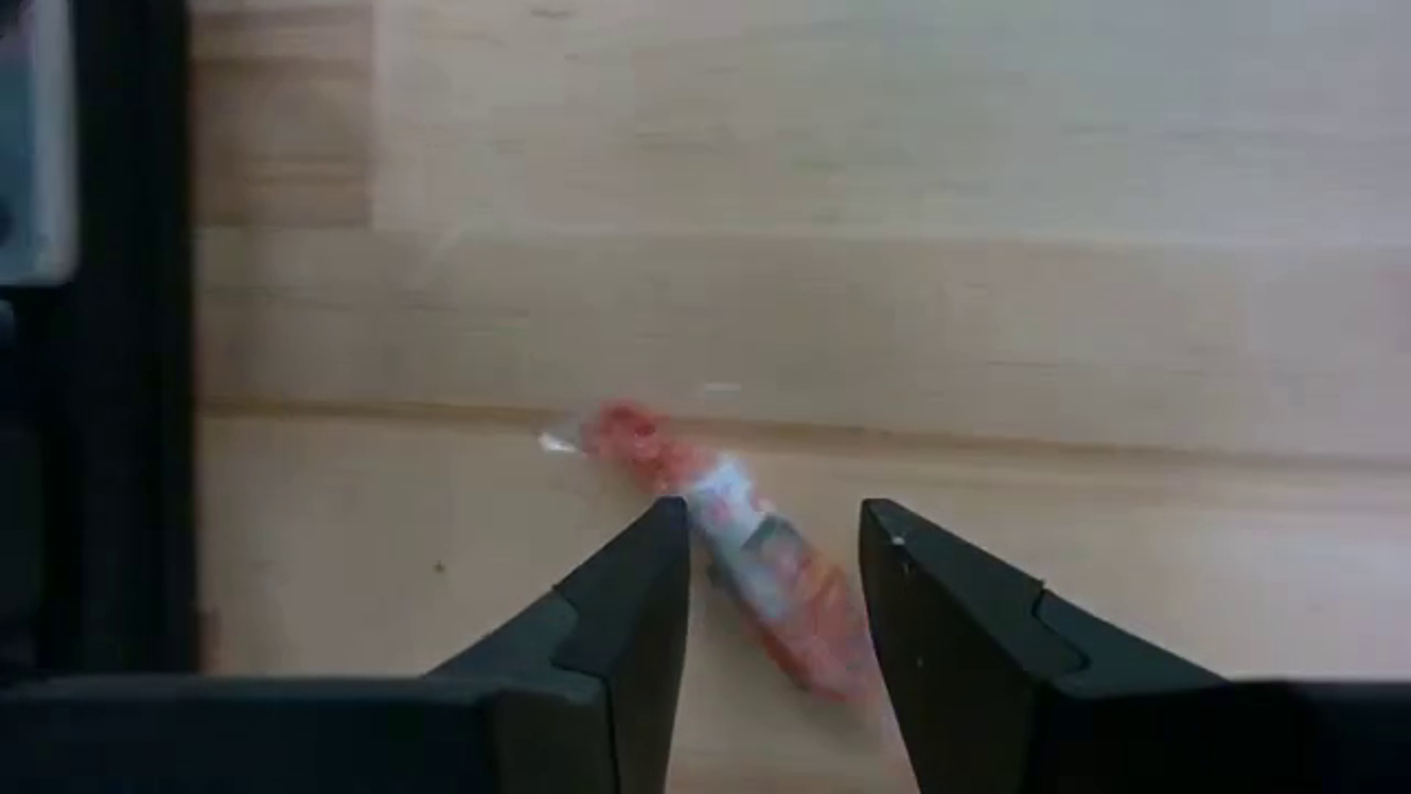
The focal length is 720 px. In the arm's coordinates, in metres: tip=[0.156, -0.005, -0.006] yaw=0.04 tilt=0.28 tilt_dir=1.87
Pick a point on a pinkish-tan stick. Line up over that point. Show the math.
Pinkish-tan stick: at (739, 548)
Spot straight below the gripper: (777, 520)
Gap right in the picture ~ -0.006 m
Gap up in the picture ~ -0.004 m
Picture right, in the arm's axes = (cos(yaw), sin(yaw)) = (cos(0.04), sin(0.04)) = (0.999, 0.040)
Picture up, in the arm's axes = (-sin(yaw), cos(yaw)) = (-0.040, 0.999)
Move = gap right * picture right + gap up * picture up = -0.006 * (0.999, 0.040) + (-0.004) * (-0.040, 0.999) = (-0.006, -0.004) m
Target = tip + move = (0.156, -0.005) + (-0.006, -0.004) = (0.150, -0.009) m
Length of the move = sqrt((-0.006)**2 + (-0.004)**2) = 0.007 m
Lined up before the move (within 0.02 m)? 0.007 < 0.02, so yes
